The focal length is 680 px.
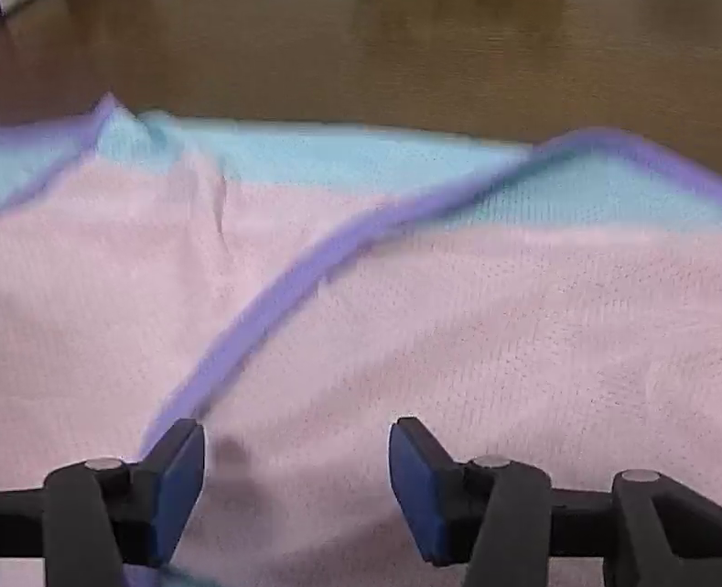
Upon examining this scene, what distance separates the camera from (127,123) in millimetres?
323

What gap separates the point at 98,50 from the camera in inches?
17.52

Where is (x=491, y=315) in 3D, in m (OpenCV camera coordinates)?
(0.041, 0.007, 0.213)

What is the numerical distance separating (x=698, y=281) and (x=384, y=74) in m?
0.21

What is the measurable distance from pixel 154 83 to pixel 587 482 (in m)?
0.33

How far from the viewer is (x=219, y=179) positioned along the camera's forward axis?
283 millimetres

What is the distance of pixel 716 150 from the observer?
273mm

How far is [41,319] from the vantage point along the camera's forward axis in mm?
233

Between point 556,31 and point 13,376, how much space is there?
34.3 centimetres

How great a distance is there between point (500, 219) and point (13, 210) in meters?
0.22

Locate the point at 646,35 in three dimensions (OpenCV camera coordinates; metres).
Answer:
(0.175, -0.152, 0.366)

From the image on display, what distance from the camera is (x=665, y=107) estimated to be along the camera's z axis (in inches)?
11.93

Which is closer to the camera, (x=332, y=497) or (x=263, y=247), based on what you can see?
(x=332, y=497)

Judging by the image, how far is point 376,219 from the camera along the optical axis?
250 millimetres

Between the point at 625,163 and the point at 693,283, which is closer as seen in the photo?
the point at 693,283

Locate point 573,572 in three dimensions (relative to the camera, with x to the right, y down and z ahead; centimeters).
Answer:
(4.8, 6.2, 13.9)

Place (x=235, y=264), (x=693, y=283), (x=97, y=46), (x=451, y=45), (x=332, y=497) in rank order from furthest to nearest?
1. (x=97, y=46)
2. (x=451, y=45)
3. (x=235, y=264)
4. (x=693, y=283)
5. (x=332, y=497)

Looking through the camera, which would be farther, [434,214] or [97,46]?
[97,46]

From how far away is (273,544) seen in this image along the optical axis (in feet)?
0.54

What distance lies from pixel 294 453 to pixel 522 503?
0.11 meters

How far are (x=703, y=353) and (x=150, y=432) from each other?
0.548ft

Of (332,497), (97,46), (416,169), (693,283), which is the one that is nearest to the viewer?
(332,497)

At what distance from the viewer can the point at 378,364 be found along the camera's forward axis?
0.20 meters
